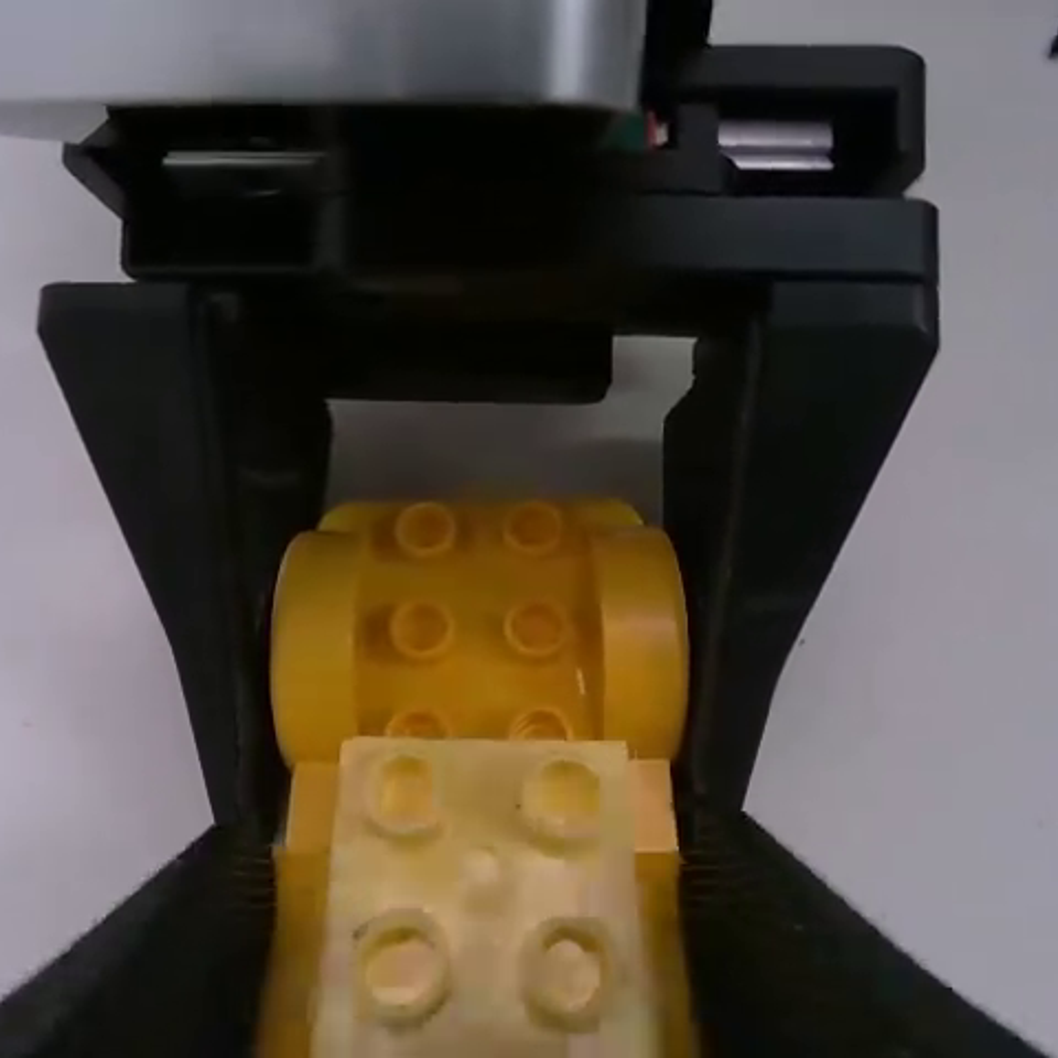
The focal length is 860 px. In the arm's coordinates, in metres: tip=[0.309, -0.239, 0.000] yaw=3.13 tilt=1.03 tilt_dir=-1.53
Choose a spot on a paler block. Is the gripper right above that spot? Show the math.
Paler block: at (481, 893)
Spot straight below the gripper: (481, 849)
Offset right in the image ≈ 0.000 m
Offset up in the image ≈ -0.005 m
Image right, in the arm's axes = (cos(yaw), sin(yaw)) = (cos(3.13), sin(3.13)) = (-1.000, 0.012)
Image up, in the arm's axes = (-sin(yaw), cos(yaw)) = (-0.012, -1.000)
Move = offset right * image right + offset up * image up = 0.000 * (-1.000, 0.012) + (-0.005) * (-0.012, -1.000) = (0.000, 0.005) m
Goal = tip + move = (0.309, -0.239) + (0.000, 0.005) = (0.309, -0.234) m
Distance to move = sqrt(0.000^2 + 0.005^2) = 0.005 m
Lined up (within 0.02 m)? 0.005 < 0.02, so yes
